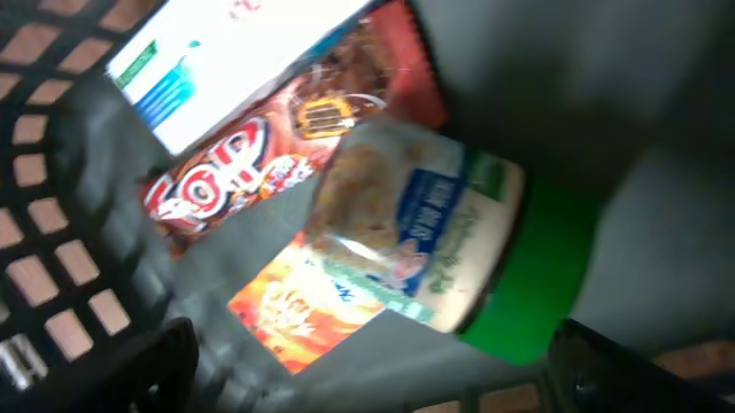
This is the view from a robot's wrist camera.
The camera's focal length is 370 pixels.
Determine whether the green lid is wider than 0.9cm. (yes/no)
yes
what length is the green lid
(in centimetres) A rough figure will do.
6cm
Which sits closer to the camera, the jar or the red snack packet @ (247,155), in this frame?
the jar
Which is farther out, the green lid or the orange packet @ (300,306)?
the orange packet
